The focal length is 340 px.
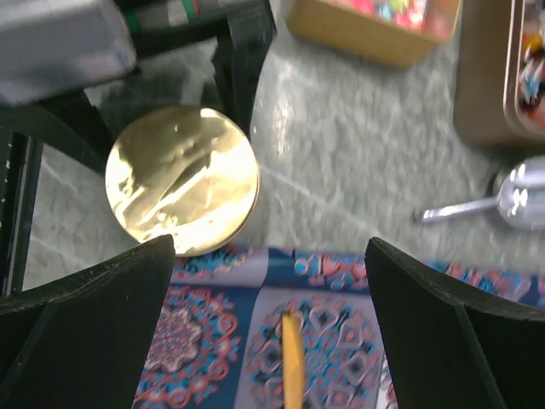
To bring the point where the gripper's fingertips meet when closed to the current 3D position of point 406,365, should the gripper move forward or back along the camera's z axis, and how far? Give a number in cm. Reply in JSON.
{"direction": "back", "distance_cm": 5.0}

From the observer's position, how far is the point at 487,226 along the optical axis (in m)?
0.296

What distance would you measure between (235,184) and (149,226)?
0.050 metres

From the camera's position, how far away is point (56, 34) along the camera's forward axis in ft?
0.262

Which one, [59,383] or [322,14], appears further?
[322,14]

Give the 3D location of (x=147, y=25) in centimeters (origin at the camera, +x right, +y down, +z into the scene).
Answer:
(-5.3, -7.1, 13.3)

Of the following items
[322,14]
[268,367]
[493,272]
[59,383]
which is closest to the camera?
[59,383]

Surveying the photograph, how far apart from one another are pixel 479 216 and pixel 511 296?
0.241 feet

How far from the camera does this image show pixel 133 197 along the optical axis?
176 millimetres

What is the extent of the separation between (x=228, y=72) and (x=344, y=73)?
0.439 ft

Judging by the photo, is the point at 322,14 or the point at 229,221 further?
the point at 322,14

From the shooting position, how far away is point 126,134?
18.1 cm

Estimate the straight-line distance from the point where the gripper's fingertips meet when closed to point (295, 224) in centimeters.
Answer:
11.7

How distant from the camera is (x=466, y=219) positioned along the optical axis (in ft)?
0.960

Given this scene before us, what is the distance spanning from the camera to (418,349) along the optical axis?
9.0 cm

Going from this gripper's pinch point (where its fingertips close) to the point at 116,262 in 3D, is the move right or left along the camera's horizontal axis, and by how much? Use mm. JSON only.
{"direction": "left", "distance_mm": 47}

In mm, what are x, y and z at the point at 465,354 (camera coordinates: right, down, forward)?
(38, 31, 67)

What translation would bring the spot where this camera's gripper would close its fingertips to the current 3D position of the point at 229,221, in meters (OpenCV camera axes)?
(-0.021, -0.008, 0.031)

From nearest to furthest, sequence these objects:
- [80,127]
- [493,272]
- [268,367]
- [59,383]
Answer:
[59,383] → [80,127] → [268,367] → [493,272]

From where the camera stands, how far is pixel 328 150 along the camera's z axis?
10.64 inches

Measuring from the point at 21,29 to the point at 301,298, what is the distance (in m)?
0.232

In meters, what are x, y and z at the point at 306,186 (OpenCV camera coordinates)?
(0.021, -0.013, 0.267)

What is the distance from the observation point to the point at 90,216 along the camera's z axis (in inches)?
9.40

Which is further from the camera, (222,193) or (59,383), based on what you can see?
(222,193)

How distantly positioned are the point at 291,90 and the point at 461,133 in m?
0.152

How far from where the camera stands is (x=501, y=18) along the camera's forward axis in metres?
0.249
